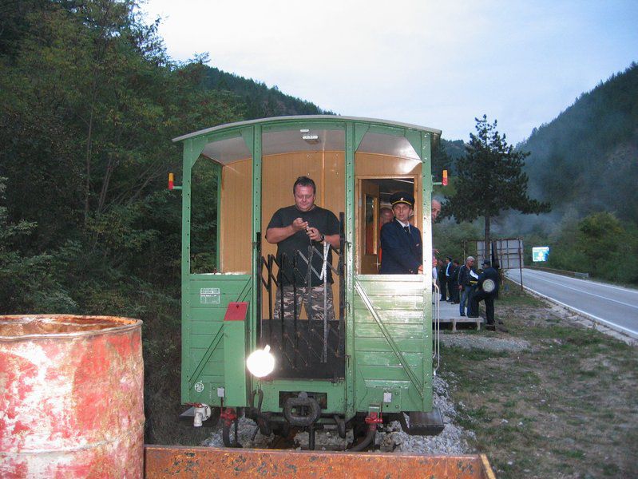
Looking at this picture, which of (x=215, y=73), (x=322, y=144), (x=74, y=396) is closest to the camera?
(x=74, y=396)

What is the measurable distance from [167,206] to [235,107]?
5.10 meters

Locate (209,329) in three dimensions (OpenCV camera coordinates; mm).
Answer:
(-1028, 844, 5332)

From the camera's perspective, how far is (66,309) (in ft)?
29.2

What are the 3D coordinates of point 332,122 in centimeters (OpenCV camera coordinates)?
(12, -107, 521)

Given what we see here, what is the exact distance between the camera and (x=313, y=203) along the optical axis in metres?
5.91

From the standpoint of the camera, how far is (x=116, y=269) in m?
12.0

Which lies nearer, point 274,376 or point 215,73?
point 274,376

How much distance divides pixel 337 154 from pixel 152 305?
6.26 meters

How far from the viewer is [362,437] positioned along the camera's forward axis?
18.7 ft

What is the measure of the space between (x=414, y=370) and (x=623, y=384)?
5912 millimetres

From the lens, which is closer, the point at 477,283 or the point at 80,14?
the point at 80,14

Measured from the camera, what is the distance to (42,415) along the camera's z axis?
197 cm

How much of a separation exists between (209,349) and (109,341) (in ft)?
10.6

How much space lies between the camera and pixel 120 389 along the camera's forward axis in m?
2.18

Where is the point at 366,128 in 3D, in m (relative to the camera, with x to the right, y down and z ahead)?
(0.42, -1.00, 5.11)

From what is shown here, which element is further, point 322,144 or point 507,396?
point 507,396

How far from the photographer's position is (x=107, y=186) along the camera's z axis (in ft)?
42.7

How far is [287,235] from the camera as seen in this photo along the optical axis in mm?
5621

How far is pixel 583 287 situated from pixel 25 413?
43971 millimetres

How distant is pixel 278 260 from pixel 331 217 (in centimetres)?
73

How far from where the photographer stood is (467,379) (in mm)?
9266

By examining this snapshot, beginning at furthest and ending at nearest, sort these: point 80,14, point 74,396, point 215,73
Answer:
point 215,73 > point 80,14 > point 74,396
